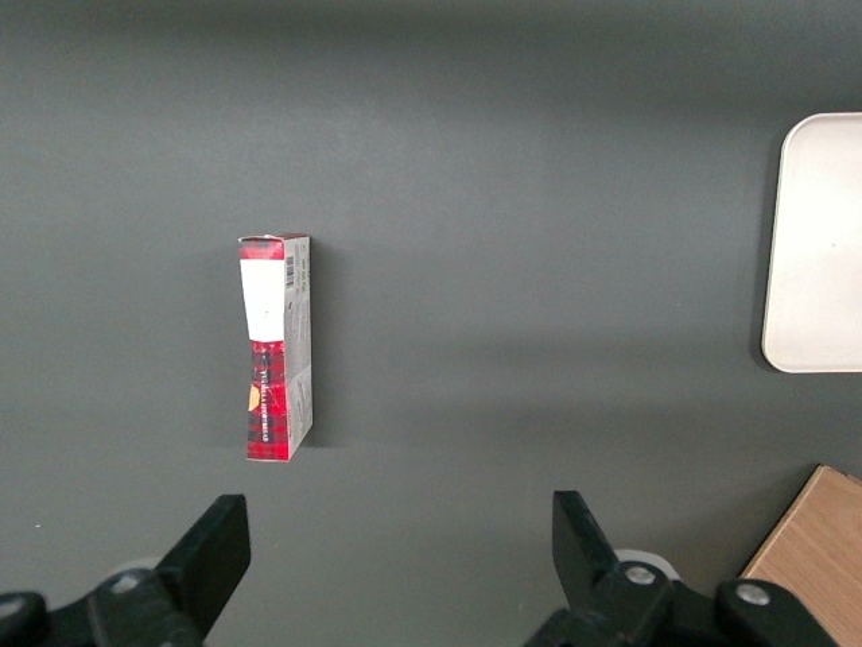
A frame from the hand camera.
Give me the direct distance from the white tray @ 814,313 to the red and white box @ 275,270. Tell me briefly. Roughly 53.7 cm in a straight line.
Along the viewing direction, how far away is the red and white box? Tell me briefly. Close to 42.9 cm.
